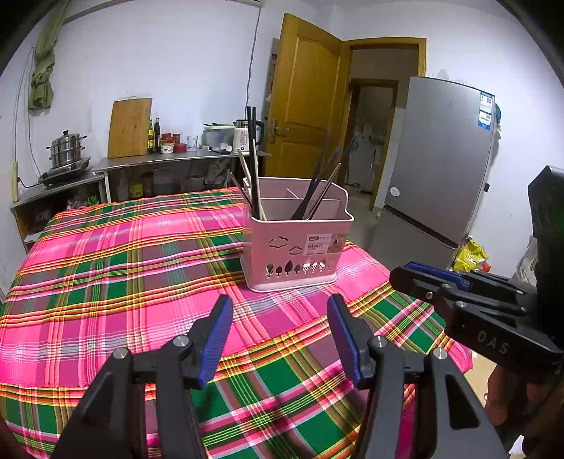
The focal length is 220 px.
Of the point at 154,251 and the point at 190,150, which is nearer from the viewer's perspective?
the point at 154,251

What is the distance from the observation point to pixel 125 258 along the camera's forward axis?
0.307m

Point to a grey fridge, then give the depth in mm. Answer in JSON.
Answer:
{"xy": [440, 165], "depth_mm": 768}

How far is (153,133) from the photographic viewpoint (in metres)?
1.236

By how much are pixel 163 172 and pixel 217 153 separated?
44.1 cm

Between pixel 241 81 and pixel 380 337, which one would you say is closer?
pixel 380 337

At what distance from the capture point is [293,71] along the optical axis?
1274 mm

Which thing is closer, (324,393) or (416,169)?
(324,393)

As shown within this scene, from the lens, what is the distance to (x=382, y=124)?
9.652 feet

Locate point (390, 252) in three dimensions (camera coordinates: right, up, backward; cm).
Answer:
(63.1, -5.5, -111.0)

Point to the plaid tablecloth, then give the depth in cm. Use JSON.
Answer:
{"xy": [116, 268], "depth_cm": 28.5}

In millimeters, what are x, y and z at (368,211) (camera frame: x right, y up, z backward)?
(1285, 453, -2916)

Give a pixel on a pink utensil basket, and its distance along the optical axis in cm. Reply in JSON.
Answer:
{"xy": [294, 247], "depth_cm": 28.5}

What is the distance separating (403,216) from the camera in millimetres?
1003

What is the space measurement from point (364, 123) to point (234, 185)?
2827 millimetres

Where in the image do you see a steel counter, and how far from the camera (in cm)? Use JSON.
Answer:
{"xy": [169, 161], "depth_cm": 107.3}

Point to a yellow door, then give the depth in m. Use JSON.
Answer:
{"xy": [306, 99], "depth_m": 1.469}

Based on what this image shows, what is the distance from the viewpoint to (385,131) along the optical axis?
3.033 meters

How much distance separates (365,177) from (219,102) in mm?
3128

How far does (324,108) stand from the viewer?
5.270ft

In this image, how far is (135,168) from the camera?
3.979 ft

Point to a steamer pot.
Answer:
[65,148]

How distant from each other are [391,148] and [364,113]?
43.94 inches
